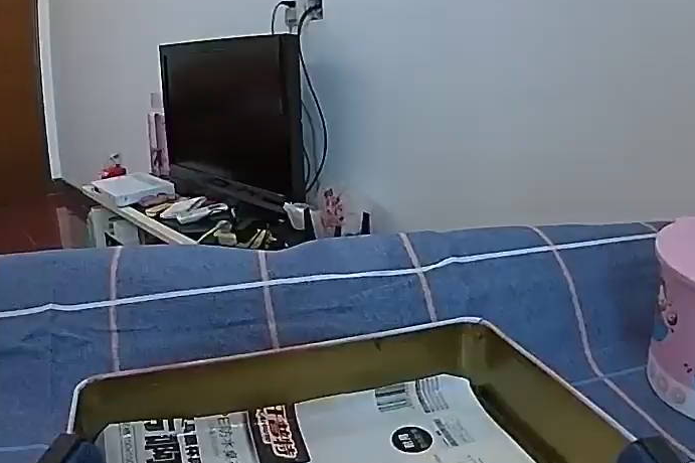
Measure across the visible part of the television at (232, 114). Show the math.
Actual size ≈ 47.7 cm
Edges: (229, 38), (237, 200)
Size in the image = √((237 - 229)² + (200 - 38)²) = 162 px
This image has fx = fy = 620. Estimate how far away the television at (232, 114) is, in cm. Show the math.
Depth = focal length · actual size / size in the image = 620 · 47.7 / 162 = 182.6 cm
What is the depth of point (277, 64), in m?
1.54
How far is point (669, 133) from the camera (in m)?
0.97
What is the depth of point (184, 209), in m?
1.87
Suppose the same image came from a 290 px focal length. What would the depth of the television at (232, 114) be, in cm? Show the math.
Depth = focal length · actual size / size in the image = 290 · 47.7 / 162 = 85.4 cm
